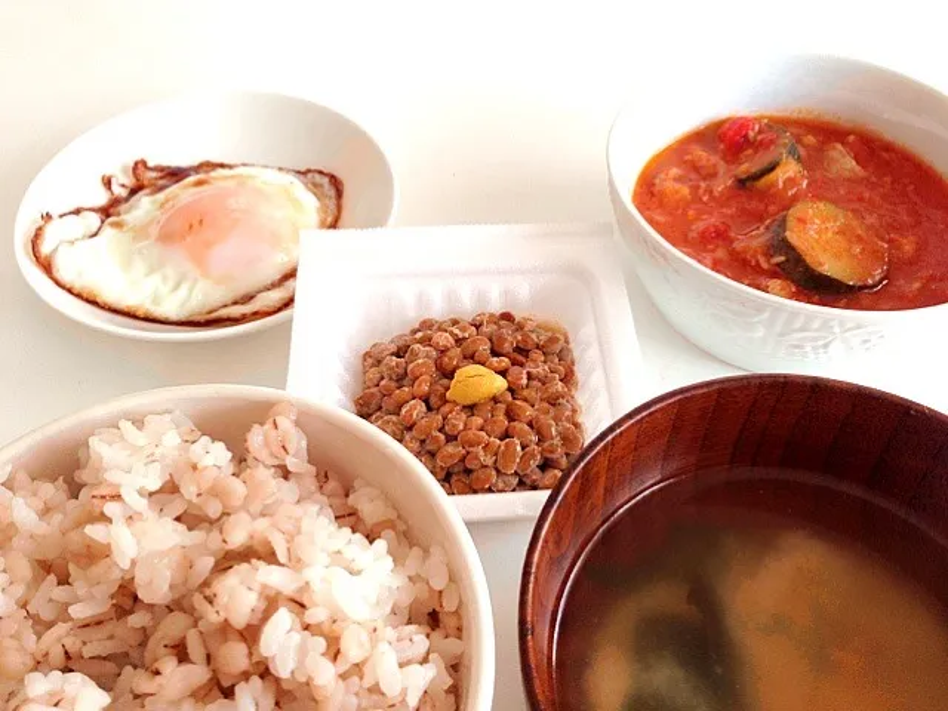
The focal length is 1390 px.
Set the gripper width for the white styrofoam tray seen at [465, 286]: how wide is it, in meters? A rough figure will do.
Best guess: 0.10 meters.
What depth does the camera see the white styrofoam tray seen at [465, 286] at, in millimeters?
It's 429 millimeters away.
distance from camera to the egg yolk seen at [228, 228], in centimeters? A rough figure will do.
It's roughly 48 centimeters from the lens.
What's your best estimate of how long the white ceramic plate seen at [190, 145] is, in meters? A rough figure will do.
I'd say 0.13 meters.
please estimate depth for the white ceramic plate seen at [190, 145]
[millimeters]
The depth is 500 millimeters.
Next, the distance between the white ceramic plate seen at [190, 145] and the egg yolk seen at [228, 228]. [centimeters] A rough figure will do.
That's roughly 4 centimeters.
